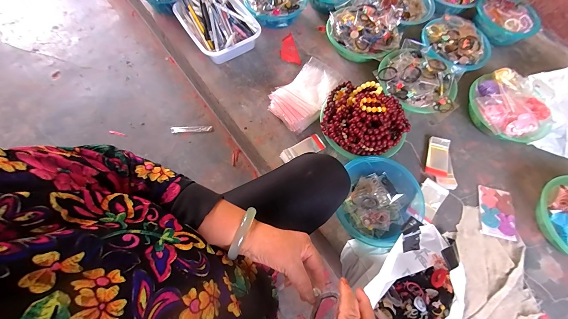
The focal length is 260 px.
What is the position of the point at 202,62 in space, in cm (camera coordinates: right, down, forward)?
(-27.4, -32.7, 86.5)

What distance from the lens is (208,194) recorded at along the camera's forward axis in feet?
1.164

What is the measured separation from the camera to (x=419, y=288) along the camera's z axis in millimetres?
550

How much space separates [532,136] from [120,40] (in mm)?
1591

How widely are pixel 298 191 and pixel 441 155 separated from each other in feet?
1.681

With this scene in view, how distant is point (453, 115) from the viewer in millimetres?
833

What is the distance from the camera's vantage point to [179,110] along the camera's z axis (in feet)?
3.406

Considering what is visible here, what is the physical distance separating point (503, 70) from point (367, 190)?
583 mm

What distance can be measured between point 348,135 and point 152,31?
42.74 inches

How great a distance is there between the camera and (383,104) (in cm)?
65.6

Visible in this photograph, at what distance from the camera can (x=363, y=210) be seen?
0.668 m

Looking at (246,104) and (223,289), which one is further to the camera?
(246,104)

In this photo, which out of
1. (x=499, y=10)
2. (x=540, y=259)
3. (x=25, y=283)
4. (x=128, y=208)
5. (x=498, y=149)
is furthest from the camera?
(x=499, y=10)

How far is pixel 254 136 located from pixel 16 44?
129.9 cm

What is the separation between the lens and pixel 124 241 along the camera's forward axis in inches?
8.72

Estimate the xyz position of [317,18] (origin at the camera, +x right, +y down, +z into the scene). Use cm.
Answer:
(12.7, -53.9, 97.9)

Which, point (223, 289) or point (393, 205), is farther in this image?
point (393, 205)

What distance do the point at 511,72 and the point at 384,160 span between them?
503mm

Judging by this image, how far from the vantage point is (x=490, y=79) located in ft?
2.656

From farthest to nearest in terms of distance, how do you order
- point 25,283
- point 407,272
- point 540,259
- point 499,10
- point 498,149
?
point 499,10, point 498,149, point 540,259, point 407,272, point 25,283

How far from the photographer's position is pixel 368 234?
0.654 meters

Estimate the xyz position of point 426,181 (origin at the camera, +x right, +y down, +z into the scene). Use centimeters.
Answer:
(40.5, 6.1, 72.7)

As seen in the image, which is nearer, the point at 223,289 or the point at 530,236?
the point at 223,289
